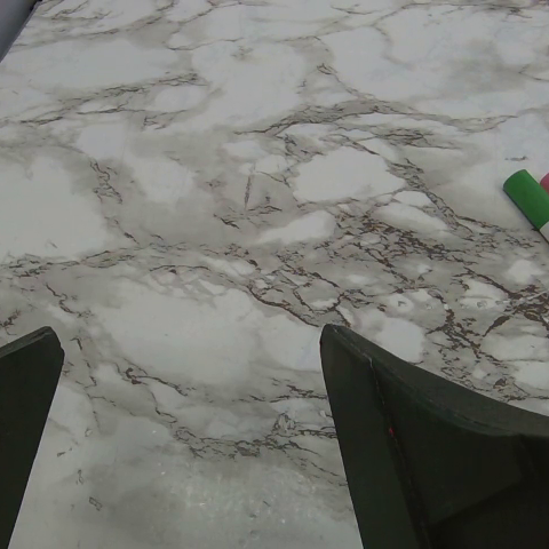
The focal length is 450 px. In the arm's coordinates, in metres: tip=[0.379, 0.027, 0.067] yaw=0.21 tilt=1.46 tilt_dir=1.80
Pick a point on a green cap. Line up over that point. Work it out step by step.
Green cap: at (539, 206)
Spot straight below the gripper: (210, 391)
Offset right in the image ≈ 0.158 m
Offset up in the image ≈ 0.077 m
Image right, in the arm's axes = (cos(yaw), sin(yaw)) = (cos(0.21), sin(0.21)) = (0.978, 0.208)
Image up, in the arm's axes = (-sin(yaw), cos(yaw)) = (-0.208, 0.978)
Move = offset right · image right + offset up · image up = 0.158 · (0.978, 0.208) + 0.077 · (-0.208, 0.978) = (0.139, 0.108) m
New position = tip + move = (0.379, 0.027) + (0.139, 0.108) = (0.518, 0.135) m
Distance to move = √(0.139² + 0.108²) = 0.176 m
Lined up to begin with (within 0.02 m)? 0.176 ≥ 0.02, so no
